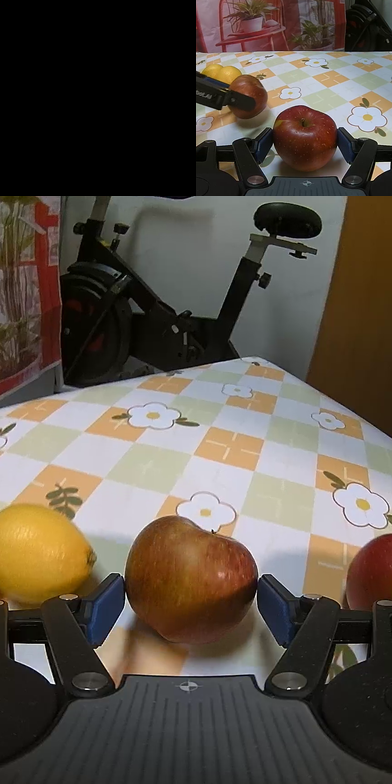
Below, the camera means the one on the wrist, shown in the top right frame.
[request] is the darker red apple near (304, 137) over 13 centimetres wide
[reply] No
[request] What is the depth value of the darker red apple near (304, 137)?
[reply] 11.8 centimetres
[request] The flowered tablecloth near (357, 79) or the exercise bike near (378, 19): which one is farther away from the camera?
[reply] The exercise bike
